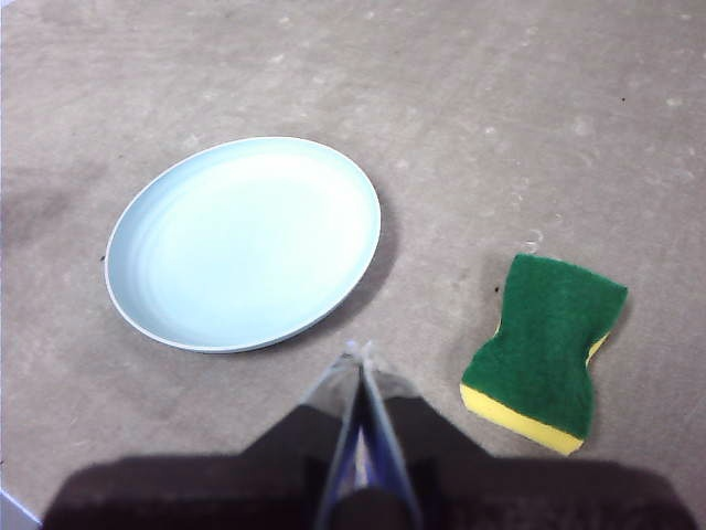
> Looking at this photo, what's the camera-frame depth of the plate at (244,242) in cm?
38.0 cm
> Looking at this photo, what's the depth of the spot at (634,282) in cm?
33.1 cm
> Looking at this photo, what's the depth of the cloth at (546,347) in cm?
27.5 cm
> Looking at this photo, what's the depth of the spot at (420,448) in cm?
8.1 cm
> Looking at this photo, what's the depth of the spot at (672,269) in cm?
33.4 cm
